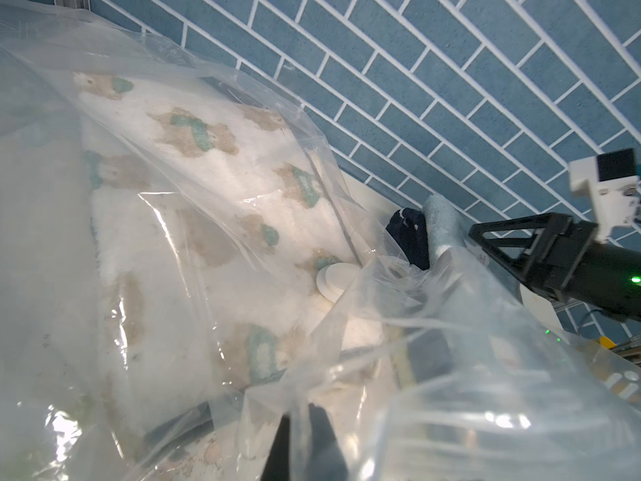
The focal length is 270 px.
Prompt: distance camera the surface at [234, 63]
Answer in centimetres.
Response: Around 44.7 centimetres.

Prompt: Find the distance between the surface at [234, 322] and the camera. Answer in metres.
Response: Around 0.189 metres.

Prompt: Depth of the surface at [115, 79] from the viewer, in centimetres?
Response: Around 25.7 centimetres.

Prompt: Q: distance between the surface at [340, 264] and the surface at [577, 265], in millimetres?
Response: Around 215 millimetres.

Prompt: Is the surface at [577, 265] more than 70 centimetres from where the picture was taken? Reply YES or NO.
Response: NO.

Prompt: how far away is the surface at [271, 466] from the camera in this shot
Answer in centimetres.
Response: Around 6.2 centimetres.

